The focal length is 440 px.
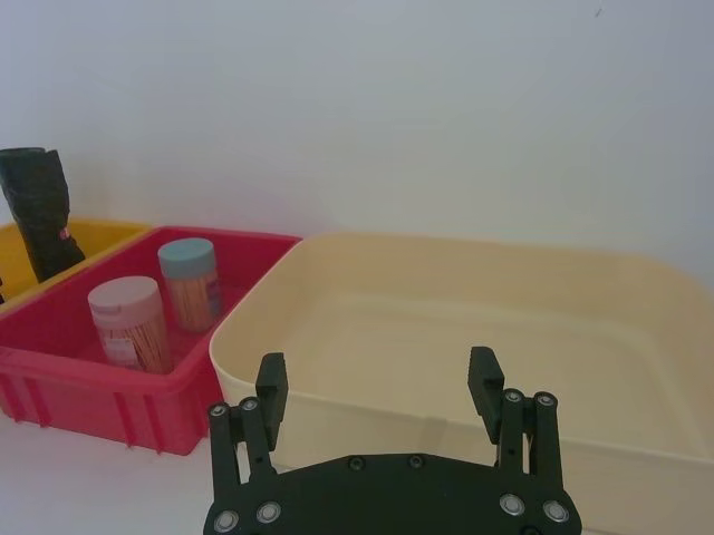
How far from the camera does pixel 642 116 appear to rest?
37.3cm

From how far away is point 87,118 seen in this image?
0.484m

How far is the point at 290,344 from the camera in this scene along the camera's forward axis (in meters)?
0.408

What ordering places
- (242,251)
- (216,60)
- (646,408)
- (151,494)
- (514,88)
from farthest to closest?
(242,251) > (216,60) > (514,88) > (646,408) > (151,494)

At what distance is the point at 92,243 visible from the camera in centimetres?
51.6

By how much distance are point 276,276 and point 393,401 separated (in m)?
0.146

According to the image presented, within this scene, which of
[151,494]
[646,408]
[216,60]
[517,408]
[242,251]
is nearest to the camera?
[517,408]

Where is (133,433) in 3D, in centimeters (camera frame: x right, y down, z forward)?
(-15.3, 11.4, 29.8)

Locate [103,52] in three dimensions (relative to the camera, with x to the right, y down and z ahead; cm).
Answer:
(-26.3, -22.1, 45.0)

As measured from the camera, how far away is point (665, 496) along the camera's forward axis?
8.25 inches

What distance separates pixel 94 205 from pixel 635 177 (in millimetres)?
586

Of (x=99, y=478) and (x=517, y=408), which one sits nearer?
(x=517, y=408)

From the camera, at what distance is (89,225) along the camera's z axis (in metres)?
0.511

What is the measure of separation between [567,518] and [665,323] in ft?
1.248

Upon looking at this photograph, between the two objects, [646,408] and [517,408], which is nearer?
[517,408]

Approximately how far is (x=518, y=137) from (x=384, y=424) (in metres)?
0.298

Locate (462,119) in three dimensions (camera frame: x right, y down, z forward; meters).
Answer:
(0.097, -0.135, 0.404)

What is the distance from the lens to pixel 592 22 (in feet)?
1.159

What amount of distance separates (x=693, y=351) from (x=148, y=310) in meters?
0.430

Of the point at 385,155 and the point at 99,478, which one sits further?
the point at 385,155

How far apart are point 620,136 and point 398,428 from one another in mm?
330

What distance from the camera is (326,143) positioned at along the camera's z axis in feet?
1.442

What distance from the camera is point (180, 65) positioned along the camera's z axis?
438mm
